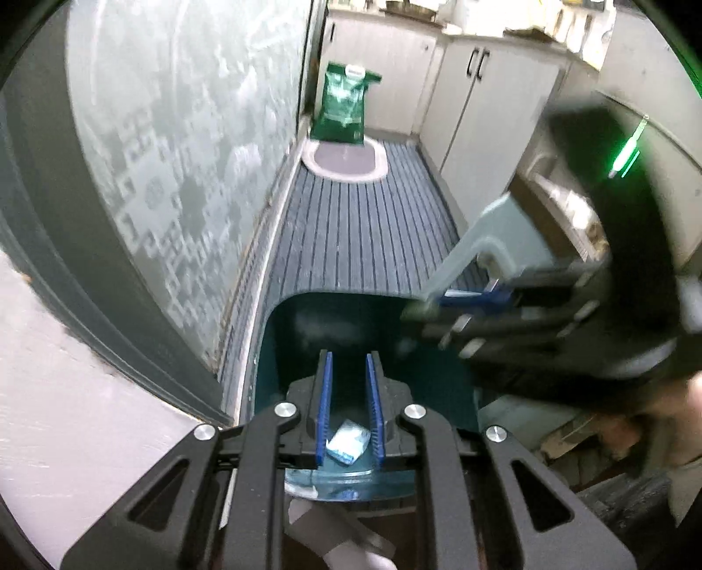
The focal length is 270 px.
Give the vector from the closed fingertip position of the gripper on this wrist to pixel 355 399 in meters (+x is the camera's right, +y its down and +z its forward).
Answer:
(0.014, 0.172, 0.355)

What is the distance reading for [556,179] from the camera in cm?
47.3

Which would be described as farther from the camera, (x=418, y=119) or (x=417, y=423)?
(x=418, y=119)

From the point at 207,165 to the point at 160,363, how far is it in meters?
0.225

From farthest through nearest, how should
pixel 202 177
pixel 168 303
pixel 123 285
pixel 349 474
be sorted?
pixel 349 474 → pixel 202 177 → pixel 168 303 → pixel 123 285

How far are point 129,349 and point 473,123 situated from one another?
104.9 centimetres

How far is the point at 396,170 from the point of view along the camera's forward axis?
111.0cm

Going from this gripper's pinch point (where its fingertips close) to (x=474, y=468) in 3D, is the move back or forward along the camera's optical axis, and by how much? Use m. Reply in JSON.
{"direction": "back", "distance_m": 0.072}

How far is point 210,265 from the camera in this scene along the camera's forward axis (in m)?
0.329

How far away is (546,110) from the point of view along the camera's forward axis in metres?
0.396

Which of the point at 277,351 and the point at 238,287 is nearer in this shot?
the point at 277,351

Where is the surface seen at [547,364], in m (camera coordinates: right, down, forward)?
(0.065, 0.024, 0.068)

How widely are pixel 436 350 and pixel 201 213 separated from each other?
33.8 centimetres

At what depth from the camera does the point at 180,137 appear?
0.187 metres

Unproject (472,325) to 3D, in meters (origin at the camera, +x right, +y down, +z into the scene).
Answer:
(0.058, 0.016, 0.117)

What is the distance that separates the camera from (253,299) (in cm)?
53.9

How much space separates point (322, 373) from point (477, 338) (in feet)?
0.218

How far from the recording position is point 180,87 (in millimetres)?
152

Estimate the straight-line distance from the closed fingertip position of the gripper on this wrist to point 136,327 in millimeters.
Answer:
163

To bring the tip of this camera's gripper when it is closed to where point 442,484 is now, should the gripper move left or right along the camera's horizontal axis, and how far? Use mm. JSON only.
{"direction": "right", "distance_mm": 21}

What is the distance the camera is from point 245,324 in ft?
1.608

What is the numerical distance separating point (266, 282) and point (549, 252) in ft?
1.900

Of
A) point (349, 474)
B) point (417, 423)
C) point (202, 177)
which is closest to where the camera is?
point (417, 423)

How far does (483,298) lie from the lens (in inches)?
5.90

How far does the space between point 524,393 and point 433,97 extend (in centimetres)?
145.8

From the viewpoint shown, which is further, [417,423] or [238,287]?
[238,287]

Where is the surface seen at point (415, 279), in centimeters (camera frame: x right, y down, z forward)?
(18.4, -3.2, 73.1)
